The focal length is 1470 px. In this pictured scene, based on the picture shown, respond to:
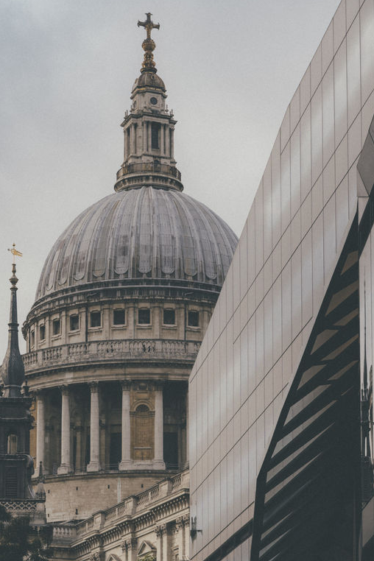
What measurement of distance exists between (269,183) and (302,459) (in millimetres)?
9167

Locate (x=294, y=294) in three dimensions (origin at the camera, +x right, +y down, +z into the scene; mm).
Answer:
(3224, 410, 44323)

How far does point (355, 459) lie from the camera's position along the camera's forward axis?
44.7 metres

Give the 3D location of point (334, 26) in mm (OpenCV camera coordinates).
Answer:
(3922, -6759, 39156)

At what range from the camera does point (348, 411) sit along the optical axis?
44101 millimetres

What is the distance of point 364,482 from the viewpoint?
33.3 metres

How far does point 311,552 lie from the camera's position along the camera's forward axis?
50992 mm

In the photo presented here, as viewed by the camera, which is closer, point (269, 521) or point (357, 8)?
point (357, 8)

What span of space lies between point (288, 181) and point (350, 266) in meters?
7.02

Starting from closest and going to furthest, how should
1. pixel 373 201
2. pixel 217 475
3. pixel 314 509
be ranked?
pixel 373 201
pixel 314 509
pixel 217 475

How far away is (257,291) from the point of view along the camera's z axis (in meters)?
51.4

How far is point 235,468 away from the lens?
56395 mm

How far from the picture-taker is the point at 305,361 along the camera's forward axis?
1689 inches

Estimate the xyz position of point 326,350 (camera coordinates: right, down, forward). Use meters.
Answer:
(4.04, 2.04, 42.67)

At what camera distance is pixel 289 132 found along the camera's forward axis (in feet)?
149

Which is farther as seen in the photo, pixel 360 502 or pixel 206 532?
pixel 206 532

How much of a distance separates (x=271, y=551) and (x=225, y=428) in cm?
716

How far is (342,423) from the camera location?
45131 mm

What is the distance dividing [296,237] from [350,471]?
758 centimetres

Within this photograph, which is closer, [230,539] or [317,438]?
[317,438]

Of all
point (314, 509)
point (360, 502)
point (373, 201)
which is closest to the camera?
point (373, 201)

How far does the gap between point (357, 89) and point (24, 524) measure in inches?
1913

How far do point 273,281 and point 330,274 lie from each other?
9299 mm
